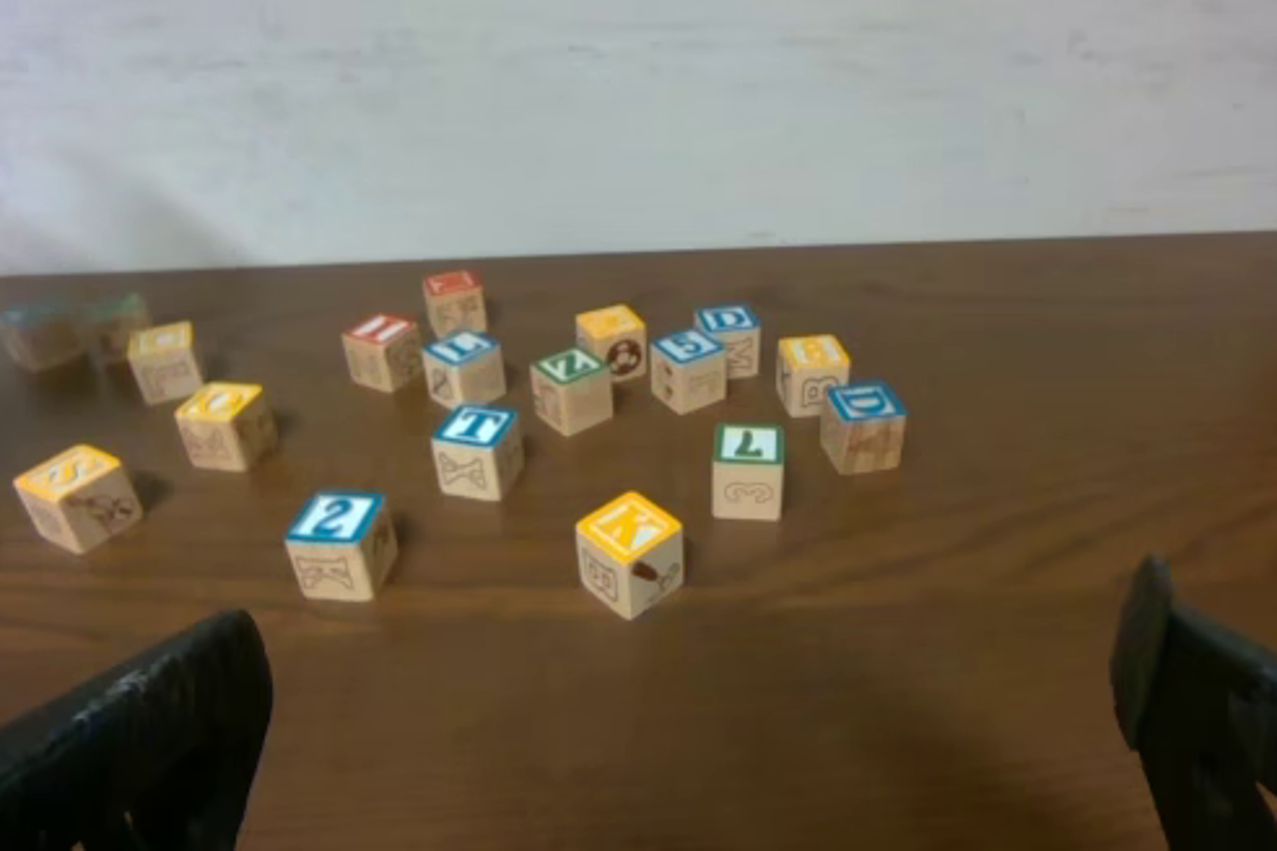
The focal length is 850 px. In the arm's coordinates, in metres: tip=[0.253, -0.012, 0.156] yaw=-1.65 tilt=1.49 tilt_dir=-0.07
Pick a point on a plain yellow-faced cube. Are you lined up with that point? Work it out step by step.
Plain yellow-faced cube: at (811, 369)
Going straight down, the gripper lands: below the picture
Offset right in the picture ~ 0.055 m
Offset up in the picture ~ 0.303 m
Picture right, in the arm's axes = (cos(yaw), sin(yaw)) = (cos(-1.65), sin(-1.65)) = (-0.079, -0.997)
Picture up, in the arm's axes = (-sin(yaw), cos(yaw)) = (0.997, -0.079)
Move = offset right * picture right + offset up * picture up = 0.055 * (-0.079, -0.997) + 0.303 * (0.997, -0.079) = (0.298, -0.079) m
Goal = tip + move = (0.253, -0.012) + (0.298, -0.079) = (0.551, -0.091) m
Distance to move = sqrt(0.298**2 + (-0.079)**2) = 0.308 m
Lined up (within 0.02 m)? 0.308 >= 0.02, so no
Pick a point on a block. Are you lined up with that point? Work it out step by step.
Block: at (632, 566)
Going straight down, the gripper lands: below the picture
Offset right in the picture ~ -0.025 m
Offset up in the picture ~ 0.167 m
Picture right, in the arm's axes = (cos(yaw), sin(yaw)) = (cos(-1.65), sin(-1.65)) = (-0.079, -0.997)
Picture up, in the arm's axes = (-sin(yaw), cos(yaw)) = (0.997, -0.079)
Move = offset right * picture right + offset up * picture up = -0.025 * (-0.079, -0.997) + 0.167 * (0.997, -0.079) = (0.168, 0.012) m
Goal = tip + move = (0.253, -0.012) + (0.168, 0.012) = (0.421, 0.000) m
Distance to move = sqrt(0.168**2 + 0.012**2) = 0.168 m
Lined up (within 0.02 m)? 0.168 >= 0.02, so no
